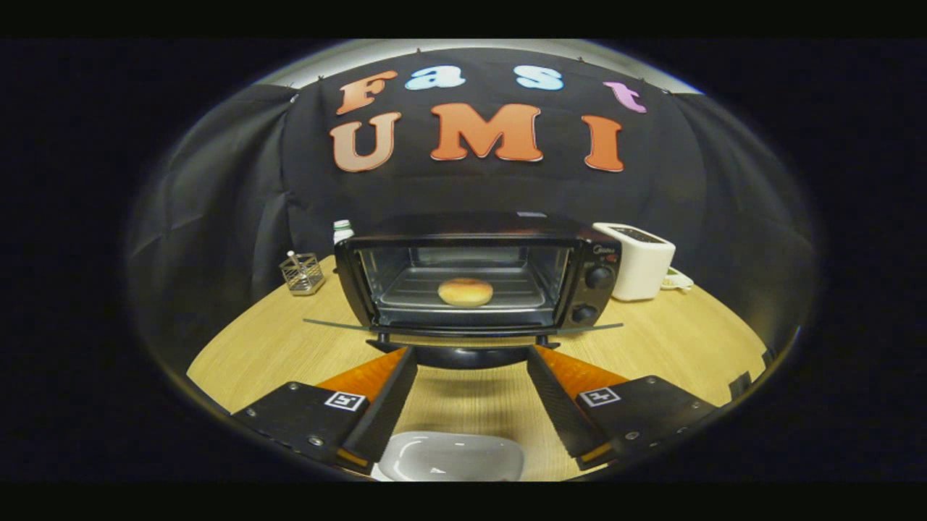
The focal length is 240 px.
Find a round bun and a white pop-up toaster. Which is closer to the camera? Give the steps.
Round bun: pixel (461, 291), depth ≈ 30.9 cm
White pop-up toaster: pixel (648, 250), depth ≈ 36.1 cm
Depths: 30.9 < 36.1
Closer to the camera: round bun
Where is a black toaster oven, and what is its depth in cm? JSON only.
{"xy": [545, 261], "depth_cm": 34.3}
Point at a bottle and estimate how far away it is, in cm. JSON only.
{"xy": [342, 225], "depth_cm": 43.2}
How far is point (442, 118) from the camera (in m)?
0.601
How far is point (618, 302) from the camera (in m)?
0.426
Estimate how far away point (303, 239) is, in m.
0.828
